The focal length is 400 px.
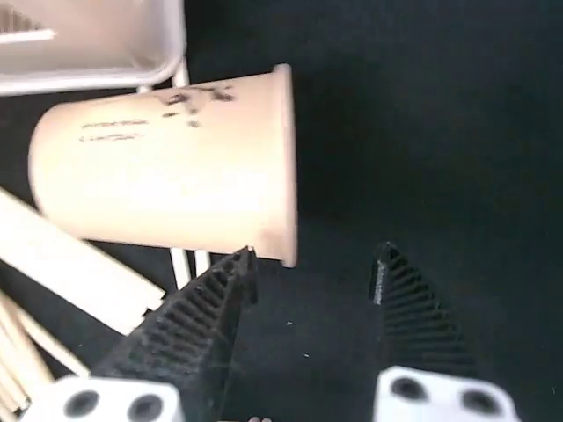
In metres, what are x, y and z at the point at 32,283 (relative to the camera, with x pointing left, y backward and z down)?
(0.120, -0.197, 0.039)

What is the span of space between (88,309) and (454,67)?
21.0 cm

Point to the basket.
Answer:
[97, 40]

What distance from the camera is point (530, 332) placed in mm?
196

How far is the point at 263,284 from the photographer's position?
19.6cm

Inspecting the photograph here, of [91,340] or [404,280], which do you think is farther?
[91,340]

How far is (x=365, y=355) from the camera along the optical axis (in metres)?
0.198

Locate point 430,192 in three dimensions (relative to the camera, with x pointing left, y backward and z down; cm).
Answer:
(-7.4, -19.1, -0.6)

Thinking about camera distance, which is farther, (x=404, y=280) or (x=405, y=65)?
(x=405, y=65)

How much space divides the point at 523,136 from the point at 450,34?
0.059 metres

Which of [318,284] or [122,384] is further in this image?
[318,284]

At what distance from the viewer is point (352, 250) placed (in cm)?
19.4

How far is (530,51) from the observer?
185 millimetres

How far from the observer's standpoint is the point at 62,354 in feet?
0.653

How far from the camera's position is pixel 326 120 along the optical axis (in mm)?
188

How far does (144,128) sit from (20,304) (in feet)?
0.390

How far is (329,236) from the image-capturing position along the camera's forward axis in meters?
0.193

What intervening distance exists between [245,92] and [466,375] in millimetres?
112
